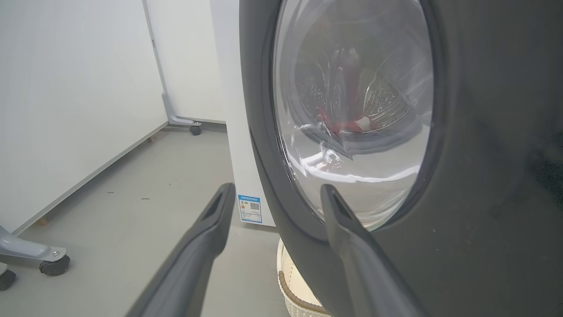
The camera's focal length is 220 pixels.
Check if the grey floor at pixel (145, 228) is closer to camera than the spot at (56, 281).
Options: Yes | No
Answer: No
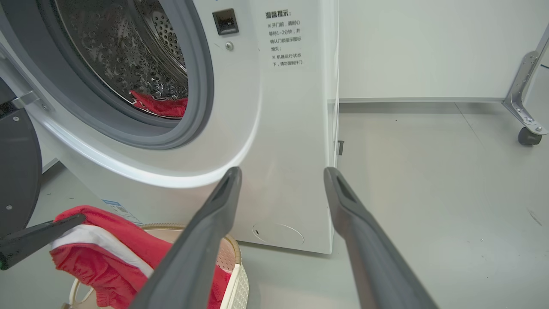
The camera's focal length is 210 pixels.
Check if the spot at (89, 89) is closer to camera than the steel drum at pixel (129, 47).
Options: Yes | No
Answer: Yes
